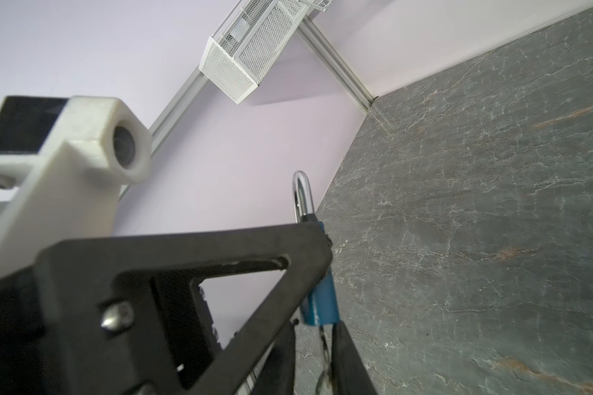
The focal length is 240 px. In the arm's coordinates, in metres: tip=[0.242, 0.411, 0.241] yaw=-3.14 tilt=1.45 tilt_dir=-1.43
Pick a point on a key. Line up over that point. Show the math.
Key: at (323, 342)
Where the gripper would land: (309, 334)
Gap right in the picture ~ 0.011 m
Gap up in the picture ~ -0.008 m
Picture right, in the arm's axes = (cos(yaw), sin(yaw)) = (cos(-3.14), sin(-3.14)) = (-1.000, -0.002)
Picture up, in the arm's axes = (-sin(yaw), cos(yaw)) = (0.002, -1.000)
Move = gap right * picture right + gap up * picture up = 0.011 * (-1.000, -0.002) + (-0.008) * (0.002, -1.000) = (-0.011, 0.008) m
Target = tip + move = (0.242, 0.411) + (-0.011, 0.008) = (0.231, 0.419) m
Distance to move = sqrt((-0.011)**2 + 0.008**2) = 0.014 m
Already lined up (within 0.02 m)? 0.014 < 0.02, so yes
